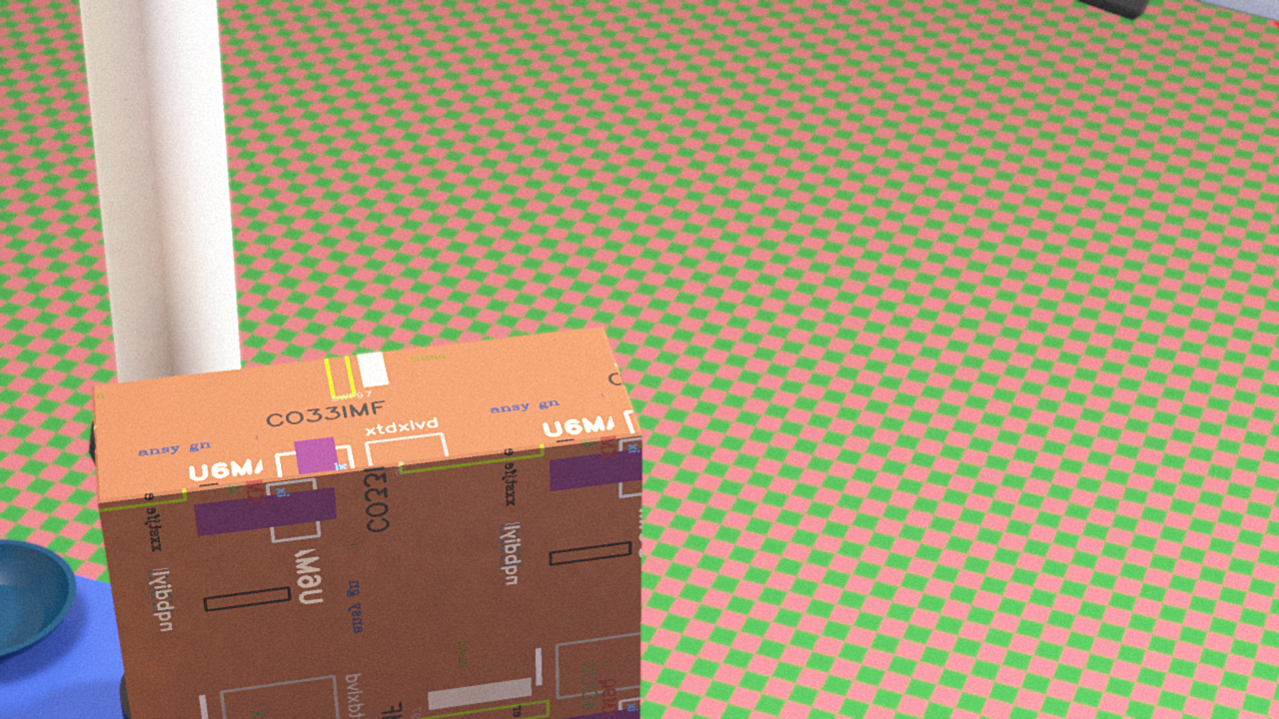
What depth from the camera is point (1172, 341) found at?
7.801 ft

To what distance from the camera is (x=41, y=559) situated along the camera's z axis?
1.003 metres

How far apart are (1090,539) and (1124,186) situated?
0.636m

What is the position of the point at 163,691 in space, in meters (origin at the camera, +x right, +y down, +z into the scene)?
(-0.152, 0.106, 0.759)

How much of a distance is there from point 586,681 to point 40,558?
314 millimetres

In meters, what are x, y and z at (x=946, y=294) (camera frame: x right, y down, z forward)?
(0.316, -0.067, 2.446)

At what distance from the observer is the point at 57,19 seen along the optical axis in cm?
295.1

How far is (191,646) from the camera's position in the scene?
0.751 metres

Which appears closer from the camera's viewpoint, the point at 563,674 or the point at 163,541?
the point at 163,541

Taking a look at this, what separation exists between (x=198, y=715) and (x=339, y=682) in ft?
0.152

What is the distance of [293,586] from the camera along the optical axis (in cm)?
74.6

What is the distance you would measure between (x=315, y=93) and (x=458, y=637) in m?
2.089

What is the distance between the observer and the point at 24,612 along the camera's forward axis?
0.990 meters

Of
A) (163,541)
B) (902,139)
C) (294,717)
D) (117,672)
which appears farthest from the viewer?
(902,139)

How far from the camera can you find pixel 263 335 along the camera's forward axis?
2378 mm

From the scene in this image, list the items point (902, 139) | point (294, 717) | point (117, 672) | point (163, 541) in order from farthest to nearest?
point (902, 139) > point (117, 672) > point (294, 717) > point (163, 541)

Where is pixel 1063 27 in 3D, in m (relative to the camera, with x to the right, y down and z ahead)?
(0.526, -0.412, 2.948)

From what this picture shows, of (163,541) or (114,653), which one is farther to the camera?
(114,653)

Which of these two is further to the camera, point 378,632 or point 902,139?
point 902,139

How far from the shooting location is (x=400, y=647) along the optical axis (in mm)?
770

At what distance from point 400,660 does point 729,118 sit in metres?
2.023

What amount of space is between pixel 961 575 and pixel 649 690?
1.019 feet

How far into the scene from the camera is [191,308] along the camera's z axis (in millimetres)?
798
